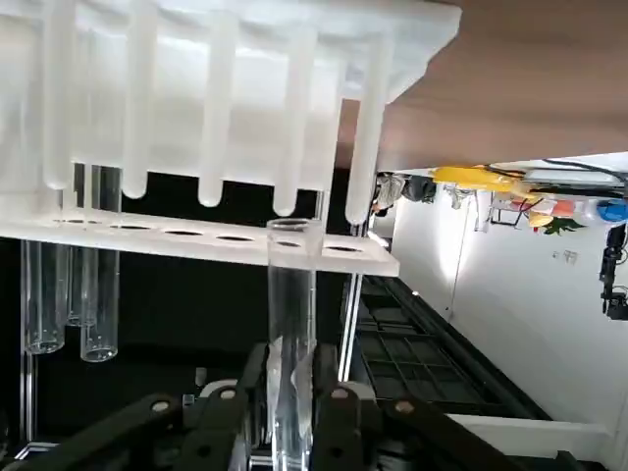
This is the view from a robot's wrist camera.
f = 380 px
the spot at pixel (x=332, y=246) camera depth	19.1cm
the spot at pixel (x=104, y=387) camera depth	143.4cm
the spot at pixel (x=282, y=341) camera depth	14.0cm
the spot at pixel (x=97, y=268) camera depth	17.3cm
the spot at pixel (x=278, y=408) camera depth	14.2cm
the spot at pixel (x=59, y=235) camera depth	14.9cm
